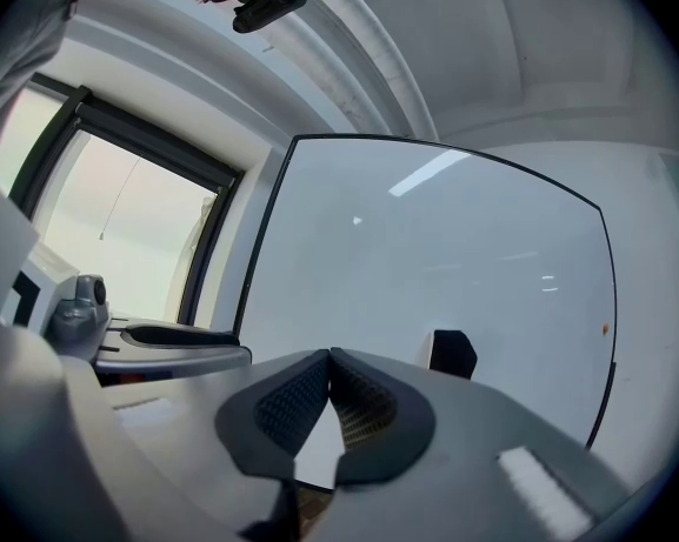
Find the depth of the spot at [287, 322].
340 millimetres
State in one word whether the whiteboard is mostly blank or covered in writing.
Blank
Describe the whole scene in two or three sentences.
A wide-angle wrist camera looks past a gripper with dark, textured fingers toward a large white board with a thin black frame. A dark-framed window lets in bright light on the left, and pale pipes or ducts run along the ceiling above. Grey and black equipment sits at the lower left, and a small black and white object is seen against the board.
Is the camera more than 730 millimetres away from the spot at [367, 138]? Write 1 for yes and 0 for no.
0
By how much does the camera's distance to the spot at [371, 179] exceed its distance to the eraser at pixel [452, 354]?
126 millimetres
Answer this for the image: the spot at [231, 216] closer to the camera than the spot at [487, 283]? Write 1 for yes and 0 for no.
0
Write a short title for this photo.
Gripper facing a whiteboard
